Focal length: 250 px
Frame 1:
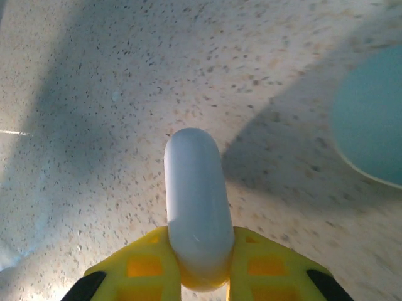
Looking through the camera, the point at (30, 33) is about 11.3 inches away.
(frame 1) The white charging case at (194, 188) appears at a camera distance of 3.1 inches.
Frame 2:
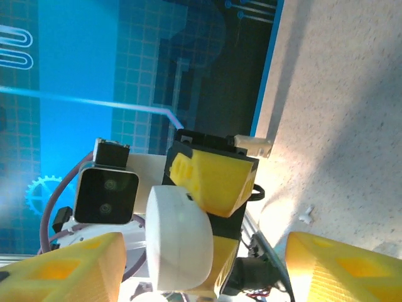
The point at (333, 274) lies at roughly 2.4 inches from the camera.
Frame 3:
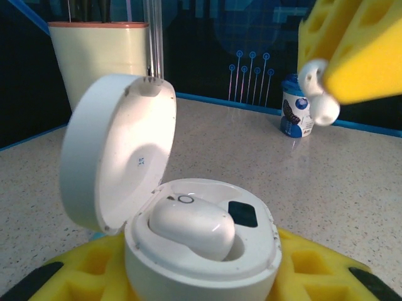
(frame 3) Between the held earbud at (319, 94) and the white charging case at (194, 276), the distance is 3.5 inches.
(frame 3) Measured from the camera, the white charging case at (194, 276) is 1.8 inches away.
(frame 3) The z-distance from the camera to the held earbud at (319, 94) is 4.0 inches.
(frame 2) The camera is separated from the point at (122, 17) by 24.8 inches.
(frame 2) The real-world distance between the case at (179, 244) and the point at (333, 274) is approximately 2.3 inches.
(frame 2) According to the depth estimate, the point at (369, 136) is 12.4 inches from the camera.
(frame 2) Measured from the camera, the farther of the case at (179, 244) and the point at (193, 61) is the point at (193, 61).
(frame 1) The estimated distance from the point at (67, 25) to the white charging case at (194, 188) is 9.6 inches.
